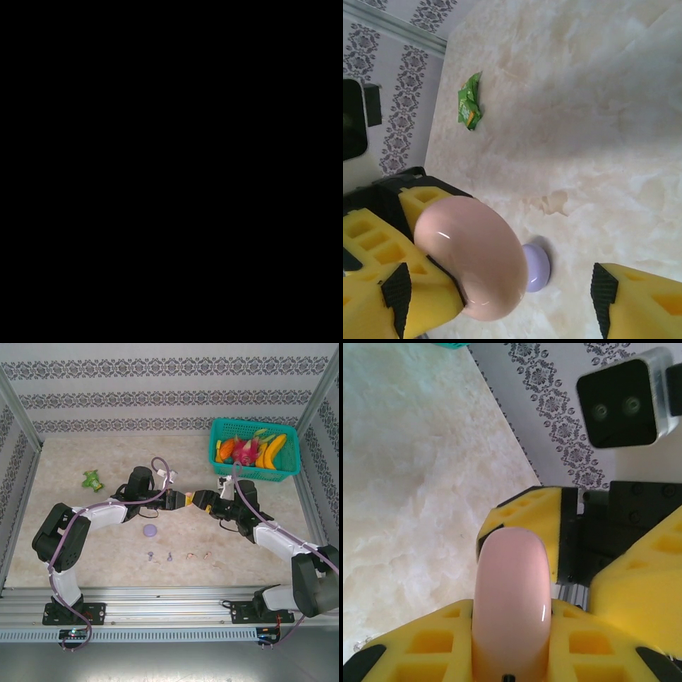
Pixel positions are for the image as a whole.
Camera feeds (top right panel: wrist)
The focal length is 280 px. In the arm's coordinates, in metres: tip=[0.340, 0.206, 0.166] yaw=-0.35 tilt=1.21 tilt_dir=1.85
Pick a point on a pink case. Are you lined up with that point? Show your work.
Pink case: at (473, 258)
Where the gripper would land, going straight down: (502, 277)
Gap right in the image ≈ -0.001 m
Gap up in the image ≈ 0.006 m
Image right, in the arm's axes = (cos(yaw), sin(yaw)) = (cos(-0.35), sin(-0.35)) = (0.939, -0.343)
Image up, in the arm's axes = (-sin(yaw), cos(yaw)) = (0.343, 0.939)
Move = gap right × image right + gap up × image up = -0.001 × (0.939, -0.343) + 0.006 × (0.343, 0.939) = (0.001, 0.006) m
Goal = tip + move = (0.340, 0.206) + (0.001, 0.006) = (0.341, 0.212) m
Length of the move = √(0.001² + 0.006²) = 0.006 m
Lined up (within 0.02 m)? 0.006 < 0.02, so yes
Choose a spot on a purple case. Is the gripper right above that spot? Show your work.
Purple case: at (537, 267)
Where the gripper would land, going straight down: (502, 277)
Gap right in the image ≈ -0.141 m (as if seen from straight overhead; perspective puts the point's pixel right of the landing spot)
Gap up in the image ≈ 0.019 m
Image right, in the arm's axes = (cos(yaw), sin(yaw)) = (cos(-0.35), sin(-0.35)) = (0.939, -0.343)
Image up, in the arm's axes = (-sin(yaw), cos(yaw)) = (0.343, 0.939)
Move = gap right × image right + gap up × image up = -0.141 × (0.939, -0.343) + 0.019 × (0.343, 0.939) = (-0.126, 0.066) m
Goal = tip + move = (0.340, 0.206) + (-0.126, 0.066) = (0.214, 0.272) m
Length of the move = √((-0.126)² + 0.066²) = 0.142 m
Lined up (within 0.02 m)? 0.142 ≥ 0.02, so no
